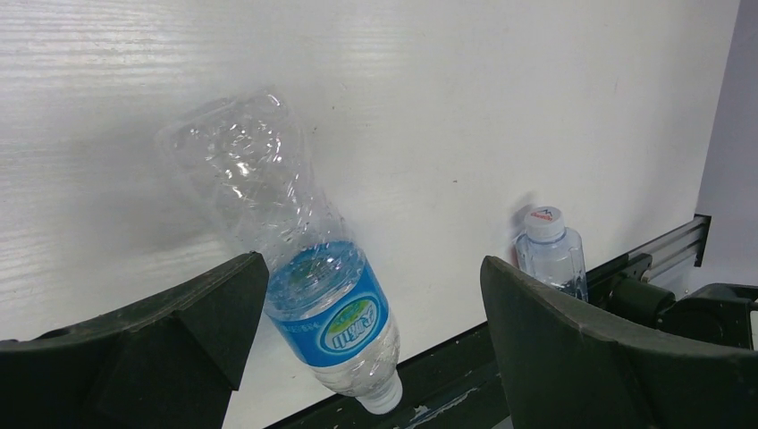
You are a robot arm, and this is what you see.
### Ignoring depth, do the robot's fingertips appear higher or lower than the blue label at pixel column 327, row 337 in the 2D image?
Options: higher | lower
higher

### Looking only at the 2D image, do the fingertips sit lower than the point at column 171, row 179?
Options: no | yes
yes

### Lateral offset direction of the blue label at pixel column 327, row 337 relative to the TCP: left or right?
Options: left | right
left

